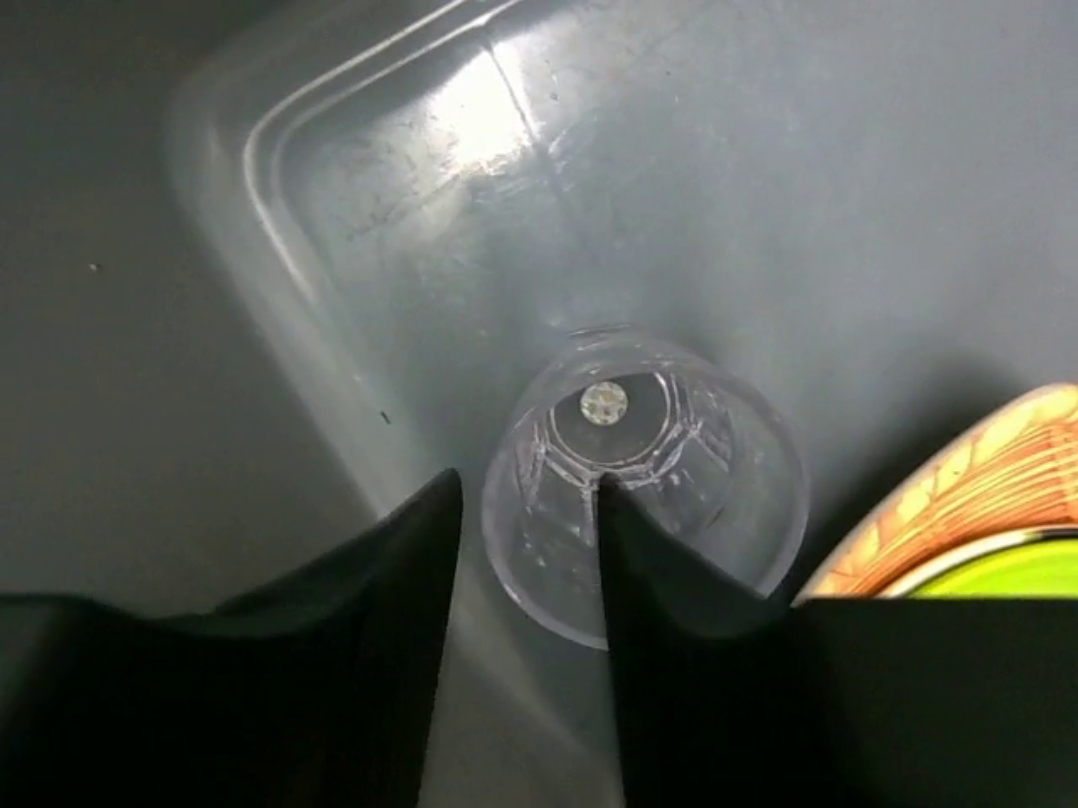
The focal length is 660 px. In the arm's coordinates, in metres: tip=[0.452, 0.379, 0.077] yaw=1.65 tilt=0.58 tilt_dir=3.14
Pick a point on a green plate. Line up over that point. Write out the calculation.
Green plate: at (1028, 571)
Spot straight below the gripper: (526, 411)
Error right in the image ≈ 0.142 m
Error up in the image ≈ -0.039 m
Image right, in the arm's axes = (cos(yaw), sin(yaw)) = (cos(1.65), sin(1.65)) = (-0.079, 0.997)
Image up, in the arm's axes = (-sin(yaw), cos(yaw)) = (-0.997, -0.079)
Move = error right · image right + error up · image up = 0.142 · (-0.079, 0.997) + (-0.039) · (-0.997, -0.079) = (0.028, 0.145) m
New position = tip + move = (0.452, 0.379) + (0.028, 0.145) = (0.480, 0.524) m
Length of the move = √(0.028² + 0.145²) = 0.148 m
Lined up before the move (within 0.02 m)? 0.148 ≥ 0.02, so no
